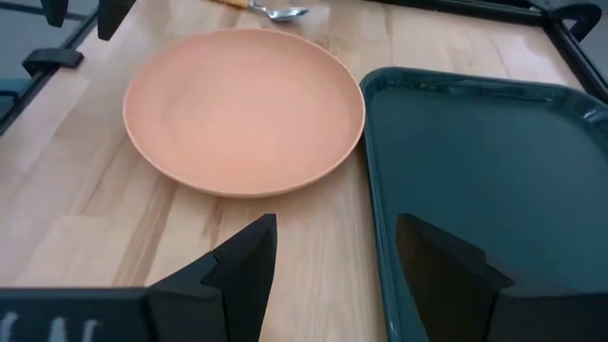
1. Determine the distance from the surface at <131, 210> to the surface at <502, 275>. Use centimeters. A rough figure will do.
28 cm
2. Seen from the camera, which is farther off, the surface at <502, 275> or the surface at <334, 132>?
the surface at <334, 132>
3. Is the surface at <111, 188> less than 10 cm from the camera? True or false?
false
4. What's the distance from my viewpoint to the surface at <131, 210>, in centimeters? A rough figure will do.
27 cm
